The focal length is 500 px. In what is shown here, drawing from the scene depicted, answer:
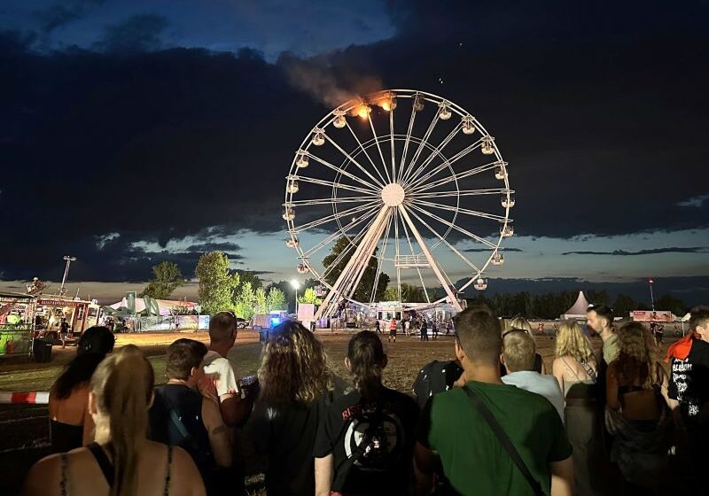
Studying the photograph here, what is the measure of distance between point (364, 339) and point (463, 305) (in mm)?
38421

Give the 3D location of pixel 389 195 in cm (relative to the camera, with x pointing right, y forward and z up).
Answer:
(247, 3528, 372)

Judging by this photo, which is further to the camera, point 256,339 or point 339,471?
point 256,339

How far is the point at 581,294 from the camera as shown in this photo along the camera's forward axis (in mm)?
52812

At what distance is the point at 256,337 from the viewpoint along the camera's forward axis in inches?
1518

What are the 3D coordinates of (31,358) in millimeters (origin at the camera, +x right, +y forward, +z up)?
(-13217, 20453, -4515)

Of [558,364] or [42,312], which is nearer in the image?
[558,364]

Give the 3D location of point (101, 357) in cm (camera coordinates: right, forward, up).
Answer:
(-193, 381, -83)

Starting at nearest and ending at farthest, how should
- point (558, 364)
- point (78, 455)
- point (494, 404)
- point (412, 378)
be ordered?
1. point (78, 455)
2. point (494, 404)
3. point (558, 364)
4. point (412, 378)

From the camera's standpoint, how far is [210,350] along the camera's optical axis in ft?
14.2

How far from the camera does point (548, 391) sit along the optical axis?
395 centimetres

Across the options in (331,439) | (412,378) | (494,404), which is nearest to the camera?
(494,404)

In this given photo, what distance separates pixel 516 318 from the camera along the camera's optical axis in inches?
235

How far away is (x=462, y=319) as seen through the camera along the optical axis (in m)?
2.77

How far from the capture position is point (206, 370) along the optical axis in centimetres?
402

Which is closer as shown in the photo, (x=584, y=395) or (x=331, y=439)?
(x=331, y=439)

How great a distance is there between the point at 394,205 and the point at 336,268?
44910 millimetres

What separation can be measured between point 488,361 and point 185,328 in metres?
53.8

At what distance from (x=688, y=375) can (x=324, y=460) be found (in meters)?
4.09

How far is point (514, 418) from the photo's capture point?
236 centimetres

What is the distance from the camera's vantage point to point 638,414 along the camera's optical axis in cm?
434

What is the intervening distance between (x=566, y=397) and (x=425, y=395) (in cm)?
169

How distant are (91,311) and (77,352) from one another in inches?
1926
